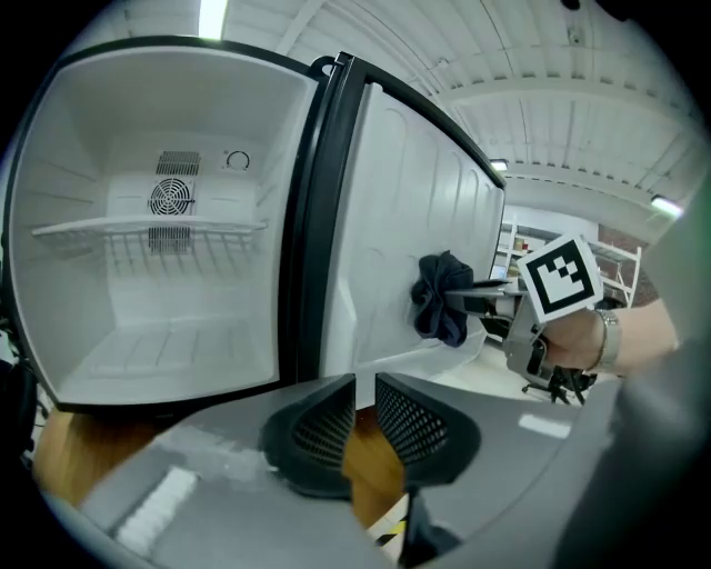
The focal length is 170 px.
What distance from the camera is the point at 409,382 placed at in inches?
3.47

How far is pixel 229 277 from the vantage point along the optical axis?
0.999ft

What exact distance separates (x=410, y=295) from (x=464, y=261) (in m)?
0.14

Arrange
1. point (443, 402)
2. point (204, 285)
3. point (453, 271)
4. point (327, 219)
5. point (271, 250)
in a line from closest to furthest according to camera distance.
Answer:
1. point (443, 402)
2. point (327, 219)
3. point (271, 250)
4. point (453, 271)
5. point (204, 285)

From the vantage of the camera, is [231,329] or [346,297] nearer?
[346,297]

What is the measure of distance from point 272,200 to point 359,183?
0.11 m

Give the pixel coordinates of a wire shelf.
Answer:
(146, 231)

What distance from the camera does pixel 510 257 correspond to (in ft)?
6.00

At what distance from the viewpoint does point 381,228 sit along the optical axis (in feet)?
0.61

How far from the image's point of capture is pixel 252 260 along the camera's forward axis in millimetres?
323

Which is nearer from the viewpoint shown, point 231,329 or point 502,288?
point 502,288

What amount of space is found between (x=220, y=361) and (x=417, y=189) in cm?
38.4

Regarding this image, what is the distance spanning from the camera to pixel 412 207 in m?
0.20

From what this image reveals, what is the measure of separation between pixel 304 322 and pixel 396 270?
127mm

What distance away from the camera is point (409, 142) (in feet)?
0.55

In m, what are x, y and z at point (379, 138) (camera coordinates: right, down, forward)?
(0.020, -0.168, 0.149)

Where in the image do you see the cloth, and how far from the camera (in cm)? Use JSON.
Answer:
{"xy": [441, 297], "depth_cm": 22.8}

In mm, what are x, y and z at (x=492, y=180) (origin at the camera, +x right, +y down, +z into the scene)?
(274, -228, 261)

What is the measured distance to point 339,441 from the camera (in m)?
0.08
